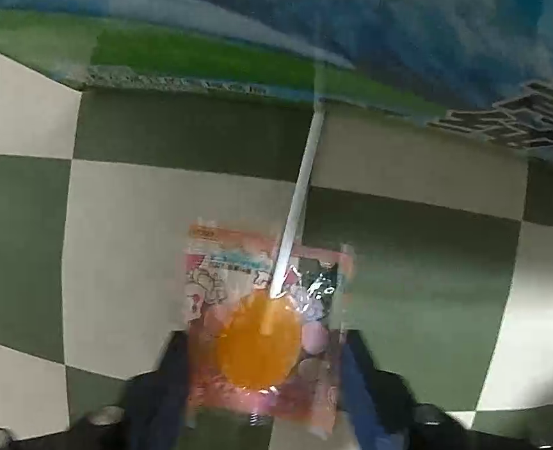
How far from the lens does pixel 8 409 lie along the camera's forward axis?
5.02 inches

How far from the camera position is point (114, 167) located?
4.79 inches

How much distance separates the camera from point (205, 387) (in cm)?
12.7

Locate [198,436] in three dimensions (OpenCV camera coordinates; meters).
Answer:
(-0.029, 0.079, 0.129)

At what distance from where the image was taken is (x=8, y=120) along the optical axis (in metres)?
0.119

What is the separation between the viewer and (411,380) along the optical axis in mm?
130

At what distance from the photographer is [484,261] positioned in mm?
127

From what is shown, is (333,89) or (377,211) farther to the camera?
(377,211)

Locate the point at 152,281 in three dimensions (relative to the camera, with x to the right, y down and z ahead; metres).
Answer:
(-0.041, 0.019, 0.125)

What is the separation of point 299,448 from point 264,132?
0.114 m

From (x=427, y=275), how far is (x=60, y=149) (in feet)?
0.441

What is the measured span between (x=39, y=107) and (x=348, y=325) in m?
0.134

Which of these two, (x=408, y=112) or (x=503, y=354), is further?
(x=503, y=354)

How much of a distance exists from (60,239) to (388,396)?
0.379 ft

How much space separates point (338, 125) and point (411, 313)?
6.8 centimetres

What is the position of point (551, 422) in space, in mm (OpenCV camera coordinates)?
(131, 91, 134)

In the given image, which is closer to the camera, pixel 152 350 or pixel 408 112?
pixel 408 112

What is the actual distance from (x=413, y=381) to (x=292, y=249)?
67 millimetres

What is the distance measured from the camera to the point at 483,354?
0.130 meters

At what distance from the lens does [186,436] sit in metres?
0.129

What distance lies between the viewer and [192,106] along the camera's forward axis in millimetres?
121
